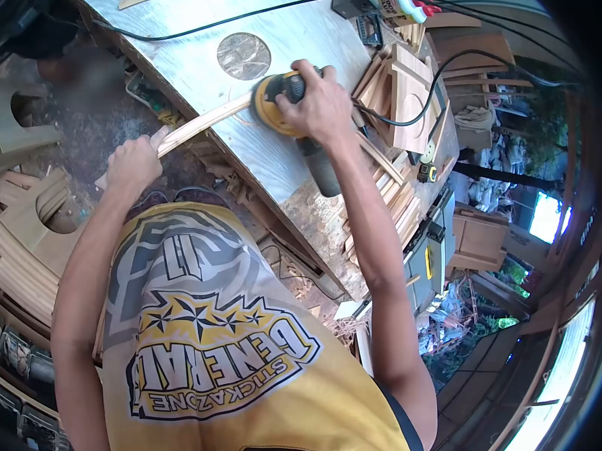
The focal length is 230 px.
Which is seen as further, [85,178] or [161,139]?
[85,178]

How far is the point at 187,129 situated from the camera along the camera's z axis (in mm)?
341

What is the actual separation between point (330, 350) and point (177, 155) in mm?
1159

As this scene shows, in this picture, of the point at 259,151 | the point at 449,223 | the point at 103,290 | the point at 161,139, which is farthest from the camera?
the point at 449,223

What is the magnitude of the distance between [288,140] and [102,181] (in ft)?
1.22

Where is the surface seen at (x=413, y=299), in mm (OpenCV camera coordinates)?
(650, 403, 1167)

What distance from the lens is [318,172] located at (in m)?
0.45

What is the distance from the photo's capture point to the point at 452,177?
344.4 cm

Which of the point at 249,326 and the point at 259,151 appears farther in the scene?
the point at 259,151

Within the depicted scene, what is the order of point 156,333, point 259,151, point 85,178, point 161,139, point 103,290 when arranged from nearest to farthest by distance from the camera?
point 156,333, point 103,290, point 161,139, point 259,151, point 85,178

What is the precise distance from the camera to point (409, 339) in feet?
0.82

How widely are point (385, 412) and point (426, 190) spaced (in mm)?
919

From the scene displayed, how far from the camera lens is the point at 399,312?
28.1cm

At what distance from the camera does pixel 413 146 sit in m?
0.50

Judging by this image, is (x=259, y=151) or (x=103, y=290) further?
(x=259, y=151)

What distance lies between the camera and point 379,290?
13.27 inches

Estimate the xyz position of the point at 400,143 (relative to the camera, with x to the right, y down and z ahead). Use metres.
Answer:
(0.230, -0.184, 0.473)

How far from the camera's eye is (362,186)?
1.032 ft

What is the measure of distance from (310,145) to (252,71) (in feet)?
0.64

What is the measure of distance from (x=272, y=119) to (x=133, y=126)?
0.94 metres

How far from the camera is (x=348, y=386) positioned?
0.19 metres

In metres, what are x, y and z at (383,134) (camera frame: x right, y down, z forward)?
(0.216, -0.231, 0.537)

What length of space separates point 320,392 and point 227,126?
435 millimetres
